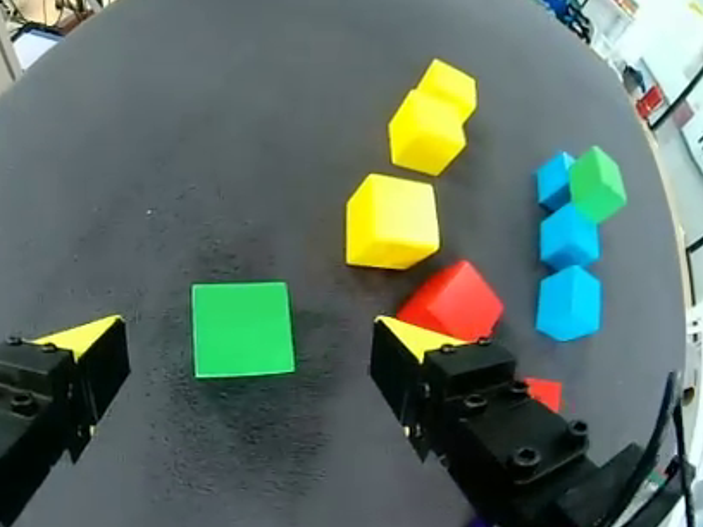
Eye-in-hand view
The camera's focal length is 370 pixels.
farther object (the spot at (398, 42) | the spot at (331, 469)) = spot at (398, 42)
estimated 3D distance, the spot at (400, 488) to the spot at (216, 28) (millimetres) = 273
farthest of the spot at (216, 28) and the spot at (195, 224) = spot at (216, 28)
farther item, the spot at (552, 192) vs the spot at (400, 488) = spot at (552, 192)
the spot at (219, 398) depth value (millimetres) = 123
